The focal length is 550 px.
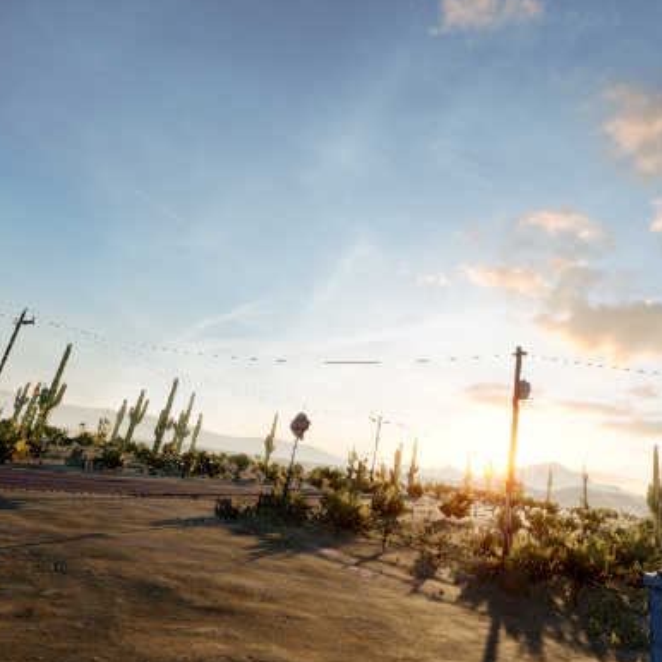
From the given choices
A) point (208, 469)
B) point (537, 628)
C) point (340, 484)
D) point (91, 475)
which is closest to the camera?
point (537, 628)

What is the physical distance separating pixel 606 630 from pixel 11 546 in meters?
14.8

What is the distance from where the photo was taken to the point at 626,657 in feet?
40.6

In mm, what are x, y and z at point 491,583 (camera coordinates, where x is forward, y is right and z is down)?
(19025, 5555, 8333)

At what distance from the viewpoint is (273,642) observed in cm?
1031

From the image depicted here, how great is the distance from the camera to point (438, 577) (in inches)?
738

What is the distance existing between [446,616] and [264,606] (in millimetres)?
4481

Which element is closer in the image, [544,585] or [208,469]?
[544,585]

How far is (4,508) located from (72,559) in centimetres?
653

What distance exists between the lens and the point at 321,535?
24.0 m

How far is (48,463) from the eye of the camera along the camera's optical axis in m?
37.5

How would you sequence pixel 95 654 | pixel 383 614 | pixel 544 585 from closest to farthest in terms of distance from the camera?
pixel 95 654 → pixel 383 614 → pixel 544 585

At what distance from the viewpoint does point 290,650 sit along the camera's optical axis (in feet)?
32.7

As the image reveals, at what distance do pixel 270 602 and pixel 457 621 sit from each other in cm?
440

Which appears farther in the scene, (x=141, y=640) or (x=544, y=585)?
(x=544, y=585)

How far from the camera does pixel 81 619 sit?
33.4 ft

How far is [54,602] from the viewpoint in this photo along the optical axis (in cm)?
1085

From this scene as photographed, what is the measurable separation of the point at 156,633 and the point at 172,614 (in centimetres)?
110

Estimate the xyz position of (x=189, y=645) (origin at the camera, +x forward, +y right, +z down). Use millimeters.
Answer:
(9548, -2047, 4775)

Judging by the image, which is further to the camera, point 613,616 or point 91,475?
point 91,475

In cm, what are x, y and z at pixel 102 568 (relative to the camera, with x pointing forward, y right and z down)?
(1326, -472, 497)

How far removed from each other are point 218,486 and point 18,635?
109 feet

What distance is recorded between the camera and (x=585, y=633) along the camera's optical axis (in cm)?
1408
